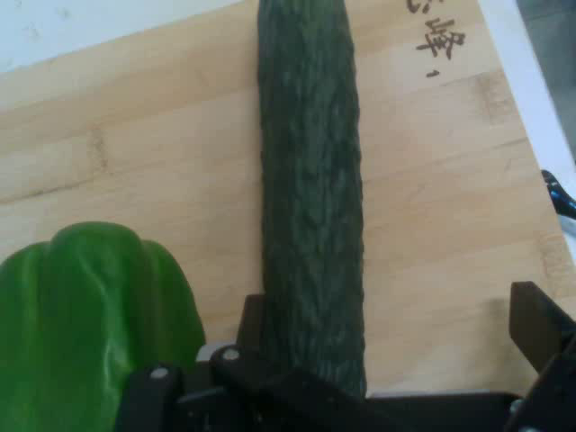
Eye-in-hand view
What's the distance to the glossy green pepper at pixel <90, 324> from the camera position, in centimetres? Its depth is about 17 cm.
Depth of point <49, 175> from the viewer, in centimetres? Close to 25 cm.
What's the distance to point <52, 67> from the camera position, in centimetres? 26 cm or so.
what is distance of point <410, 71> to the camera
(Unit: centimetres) Point <410, 71> sits about 23 cm away.
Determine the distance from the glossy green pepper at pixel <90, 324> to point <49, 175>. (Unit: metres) Estimated: 0.11 m.
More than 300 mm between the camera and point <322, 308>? no
